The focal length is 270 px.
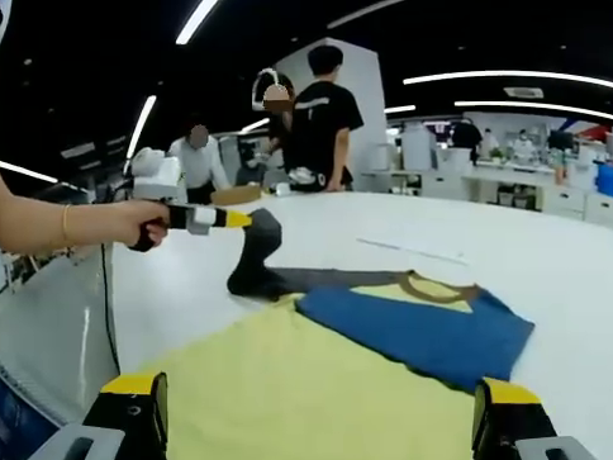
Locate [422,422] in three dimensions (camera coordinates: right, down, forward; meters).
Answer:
(0.098, 0.162, 0.169)

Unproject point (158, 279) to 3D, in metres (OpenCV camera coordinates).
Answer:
(-0.359, 0.112, 0.574)

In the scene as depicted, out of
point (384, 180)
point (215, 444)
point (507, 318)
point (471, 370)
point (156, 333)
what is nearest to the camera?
point (215, 444)

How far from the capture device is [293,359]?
0.921ft

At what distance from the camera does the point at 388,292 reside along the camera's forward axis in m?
0.398

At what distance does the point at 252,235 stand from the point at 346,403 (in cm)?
28.9

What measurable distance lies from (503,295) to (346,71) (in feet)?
10.767

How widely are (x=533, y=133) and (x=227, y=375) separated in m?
6.280

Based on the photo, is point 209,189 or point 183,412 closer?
point 183,412

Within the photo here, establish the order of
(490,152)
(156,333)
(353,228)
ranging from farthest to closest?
(490,152) → (353,228) → (156,333)

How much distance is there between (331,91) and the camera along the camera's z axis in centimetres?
133.7

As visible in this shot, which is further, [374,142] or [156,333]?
[374,142]

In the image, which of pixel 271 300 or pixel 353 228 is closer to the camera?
pixel 271 300

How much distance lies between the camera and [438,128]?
448.7 cm

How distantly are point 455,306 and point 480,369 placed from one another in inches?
5.14

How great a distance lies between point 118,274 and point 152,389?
2.491 ft

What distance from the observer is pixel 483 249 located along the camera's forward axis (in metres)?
0.504

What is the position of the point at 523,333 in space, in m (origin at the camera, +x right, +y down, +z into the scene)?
(0.268, 0.121, 0.232)

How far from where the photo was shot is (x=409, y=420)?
176 millimetres

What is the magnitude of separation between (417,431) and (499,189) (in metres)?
4.976

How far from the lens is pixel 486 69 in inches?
130.87

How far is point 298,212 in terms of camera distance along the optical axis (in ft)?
3.622

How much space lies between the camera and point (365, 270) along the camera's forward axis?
486 mm
